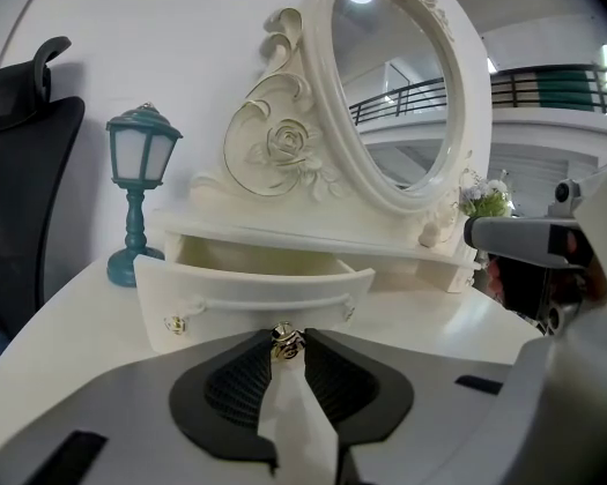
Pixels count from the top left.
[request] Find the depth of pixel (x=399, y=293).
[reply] 30.9 centimeters
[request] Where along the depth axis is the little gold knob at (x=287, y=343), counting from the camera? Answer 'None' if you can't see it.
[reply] 10.1 centimeters
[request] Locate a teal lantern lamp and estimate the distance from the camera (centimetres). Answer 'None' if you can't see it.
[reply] (x=139, y=195), 13.3 centimeters
